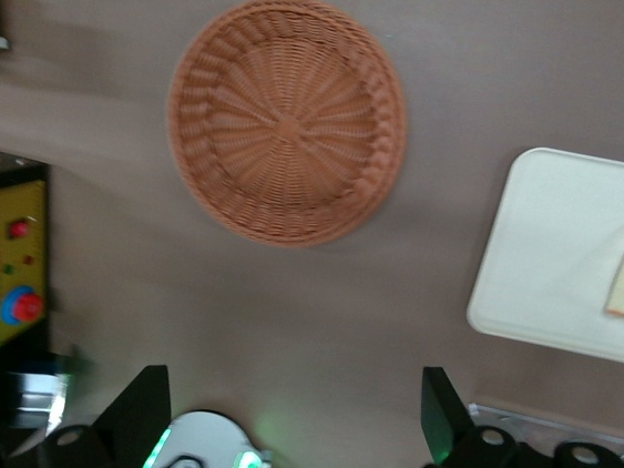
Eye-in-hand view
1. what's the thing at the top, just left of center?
a round woven basket
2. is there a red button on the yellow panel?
yes, there is
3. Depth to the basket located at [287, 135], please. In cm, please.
56.3
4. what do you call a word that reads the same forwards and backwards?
It's called a palindrome.
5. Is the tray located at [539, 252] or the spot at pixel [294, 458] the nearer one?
tray located at [539, 252]
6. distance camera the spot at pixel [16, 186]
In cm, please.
58.6
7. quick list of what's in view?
A woven basket, a white tray with something pale on it, a yellow panel with red buttons, and dark gripper parts along the bottom.
